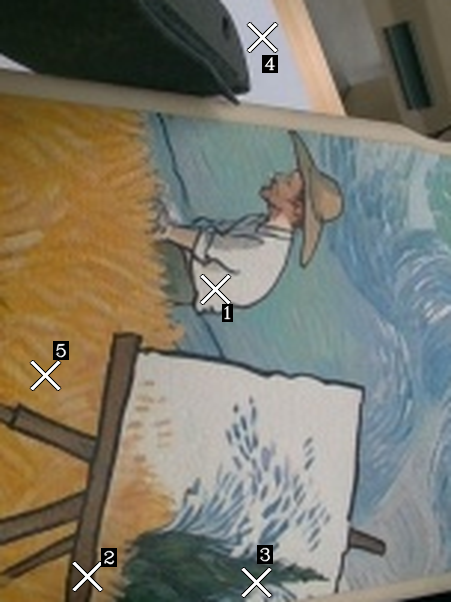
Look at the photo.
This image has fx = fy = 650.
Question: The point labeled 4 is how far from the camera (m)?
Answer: 0.394 m

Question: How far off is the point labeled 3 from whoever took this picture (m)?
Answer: 0.085 m

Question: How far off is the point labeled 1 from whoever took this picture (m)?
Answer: 0.083 m

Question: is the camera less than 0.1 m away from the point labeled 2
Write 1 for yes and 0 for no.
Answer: 1

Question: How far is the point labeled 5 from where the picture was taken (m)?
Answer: 0.078 m

